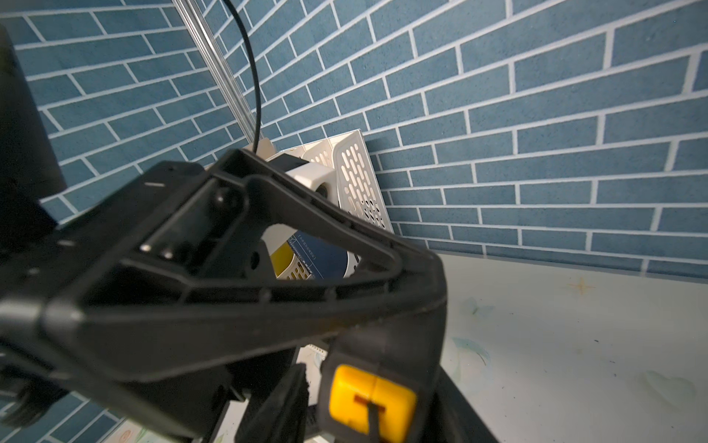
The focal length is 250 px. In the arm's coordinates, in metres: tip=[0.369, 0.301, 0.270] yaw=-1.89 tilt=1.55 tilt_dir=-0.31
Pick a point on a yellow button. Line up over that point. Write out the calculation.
Yellow button: at (371, 398)
Spot straight below the gripper: below the picture
Gap right in the picture ≈ 0.008 m
Gap up in the picture ≈ -0.017 m (as if seen from straight overhead; perspective puts the point's pixel above the landing spot)
Picture right, in the arm's axes = (cos(yaw), sin(yaw)) = (cos(-1.89), sin(-1.89)) = (-0.314, -0.949)
Picture up, in the arm's axes = (-sin(yaw), cos(yaw)) = (0.949, -0.314)
Move = gap right × picture right + gap up × picture up = 0.008 × (-0.314, -0.949) + (-0.017) × (0.949, -0.314) = (-0.019, -0.002) m
Goal = tip + move = (0.369, 0.301) + (-0.019, -0.002) = (0.350, 0.299) m
Distance to move = √((-0.019)² + (-0.002)²) = 0.019 m
Already lined up (within 0.02 m)? 0.019 < 0.02, so yes
